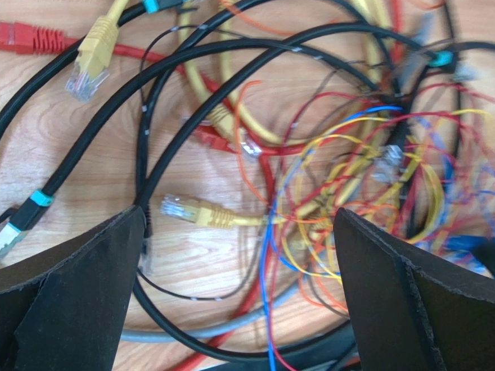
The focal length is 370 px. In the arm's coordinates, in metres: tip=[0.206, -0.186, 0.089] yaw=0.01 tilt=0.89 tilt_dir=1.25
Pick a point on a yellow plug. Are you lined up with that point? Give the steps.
Yellow plug: at (201, 212)
Where the gripper would land if it went straight down: (191, 197)
Offset right in the image: about 0.005 m
Offset up in the image: about -0.008 m
Image right, in the arm's axes = (cos(yaw), sin(yaw)) = (cos(0.01), sin(0.01)) = (1.000, 0.010)
Image up, in the arm's axes = (-sin(yaw), cos(yaw)) = (-0.010, 1.000)
Move = offset right * image right + offset up * image up = 0.005 * (1.000, 0.010) + (-0.008) * (-0.010, 1.000) = (0.005, -0.008) m
New position = tip + move = (0.206, -0.186) + (0.005, -0.008) = (0.211, -0.194) m
Length of the move = sqrt(0.005^2 + (-0.008)^2) = 0.009 m
Lined up (within 0.02 m)? 0.009 < 0.02, so yes
